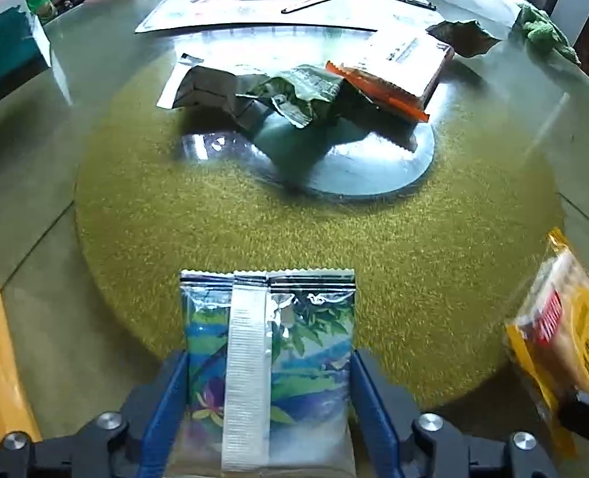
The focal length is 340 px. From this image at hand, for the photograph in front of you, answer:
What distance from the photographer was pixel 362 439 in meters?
0.129

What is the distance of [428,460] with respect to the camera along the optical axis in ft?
0.207

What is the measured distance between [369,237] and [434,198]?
4.9 centimetres

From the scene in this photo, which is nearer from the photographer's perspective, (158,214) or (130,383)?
(130,383)

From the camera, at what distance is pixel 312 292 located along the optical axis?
0.386ft

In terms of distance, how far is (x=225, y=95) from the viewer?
177mm

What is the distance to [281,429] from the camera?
9.5 centimetres

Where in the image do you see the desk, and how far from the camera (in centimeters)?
(519,141), 21.1 centimeters

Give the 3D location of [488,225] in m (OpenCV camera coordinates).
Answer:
(0.110, -0.010, 0.169)

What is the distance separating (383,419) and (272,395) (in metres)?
0.038

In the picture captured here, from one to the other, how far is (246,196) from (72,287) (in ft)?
0.366

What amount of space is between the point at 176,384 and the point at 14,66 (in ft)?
1.044

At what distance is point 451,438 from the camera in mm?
66

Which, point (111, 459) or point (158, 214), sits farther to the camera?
point (158, 214)

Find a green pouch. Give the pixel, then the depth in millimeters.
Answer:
(269,383), 102 millimeters

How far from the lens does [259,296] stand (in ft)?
0.380

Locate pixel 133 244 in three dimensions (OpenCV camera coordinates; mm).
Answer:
(-79, 2, 153)

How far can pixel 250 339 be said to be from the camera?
108 mm

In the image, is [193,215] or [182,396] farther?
[193,215]
